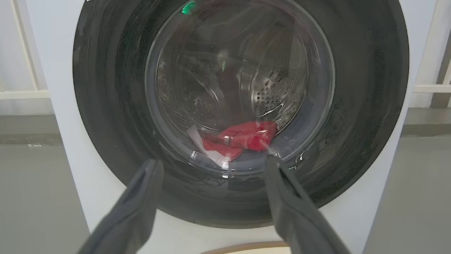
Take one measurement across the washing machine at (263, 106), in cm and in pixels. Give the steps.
Actual size: about 50.7 cm
Edges: (53, 106), (406, 106)
Size in pixels = 406 - 53 = 353 px
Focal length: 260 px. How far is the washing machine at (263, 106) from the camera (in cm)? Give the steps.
Depth = focal length * actual size / size in pixels = 260 * 50.7 / 353 = 37.3 cm
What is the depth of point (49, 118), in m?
1.199
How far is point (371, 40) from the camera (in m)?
0.338
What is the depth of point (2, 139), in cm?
108.5
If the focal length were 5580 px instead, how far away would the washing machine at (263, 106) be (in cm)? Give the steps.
Depth = focal length * actual size / size in pixels = 5580 * 50.7 / 353 = 801.4 cm
